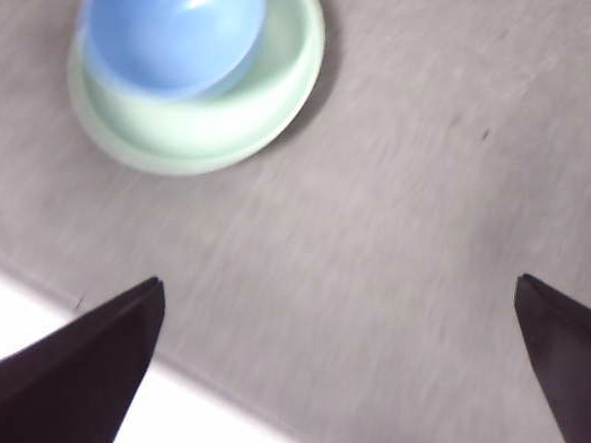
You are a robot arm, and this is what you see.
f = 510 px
Input: Which way should the gripper move sideways to line up with the blue bowl located at (174, 14), left or right?
Output: left
Input: Horizontally, does moving the gripper right lead away from the green plate located at (199, 135)?
Output: yes
Input: Does the green plate located at (199, 135) need to move down or up in the image so that it reaches the blue bowl located at (174, 14)?
Output: up
